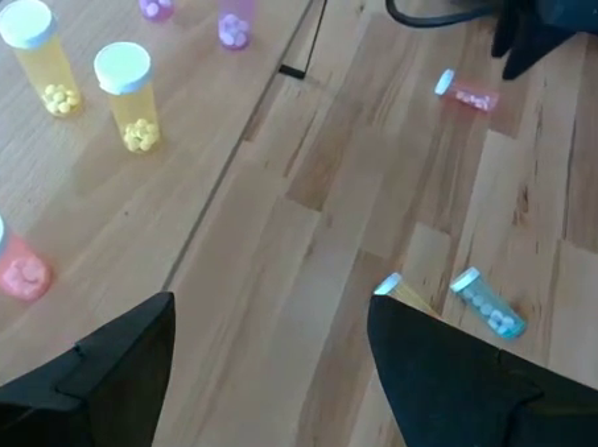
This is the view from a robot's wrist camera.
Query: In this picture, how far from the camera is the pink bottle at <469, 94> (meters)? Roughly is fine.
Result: Approx. 0.47 meters
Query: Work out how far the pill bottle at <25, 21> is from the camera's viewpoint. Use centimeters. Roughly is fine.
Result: Approx. 21 centimeters
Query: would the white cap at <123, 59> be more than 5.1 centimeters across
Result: No
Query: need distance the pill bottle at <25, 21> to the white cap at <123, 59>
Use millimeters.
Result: Approx. 55 millimeters
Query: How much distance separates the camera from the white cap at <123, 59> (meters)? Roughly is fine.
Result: Approx. 0.20 meters
